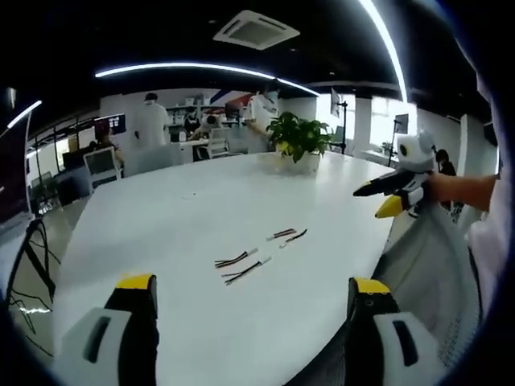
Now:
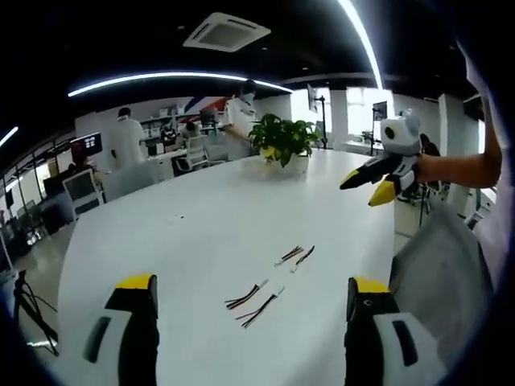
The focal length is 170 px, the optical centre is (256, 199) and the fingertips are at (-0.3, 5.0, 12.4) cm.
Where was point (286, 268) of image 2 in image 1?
[276, 244]
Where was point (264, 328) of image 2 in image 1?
[244, 287]
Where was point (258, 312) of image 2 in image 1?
[242, 273]
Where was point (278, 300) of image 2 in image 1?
[263, 267]
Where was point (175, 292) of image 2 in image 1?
[173, 252]
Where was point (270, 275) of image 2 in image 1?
[260, 247]
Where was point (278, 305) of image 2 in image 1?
[262, 271]
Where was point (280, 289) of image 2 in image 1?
[266, 258]
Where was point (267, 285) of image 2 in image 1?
[256, 254]
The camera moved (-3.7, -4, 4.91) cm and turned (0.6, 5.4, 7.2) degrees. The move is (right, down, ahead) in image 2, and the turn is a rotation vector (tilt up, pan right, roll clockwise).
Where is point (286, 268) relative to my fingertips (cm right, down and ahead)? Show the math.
Same point in image 1: (276, 244)
Lens distortion: too large to triangulate
Depth by eye ~ 31.3 cm
Right of the camera ~ 5.8 cm
Down from the camera ~ 13.6 cm
From the fingertips = (right, down, depth) - fingertips = (5.8, 13.6, 31.3) - (-0.3, 5.0, 12.4) = (6.1, 8.6, 18.9) cm
Is that point where the fingertips would close? no
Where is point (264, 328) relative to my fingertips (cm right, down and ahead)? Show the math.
Same point in image 1: (244, 287)
Lens distortion: too large to triangulate
Depth by eye ~ 19.9 cm
Right of the camera ~ 1.1 cm
Down from the camera ~ 19.0 cm
From the fingertips = (right, down, depth) - fingertips = (1.1, 19.0, 19.9) - (-0.3, 5.0, 12.4) = (1.4, 14.0, 7.5) cm
Is that point where the fingertips would close? no
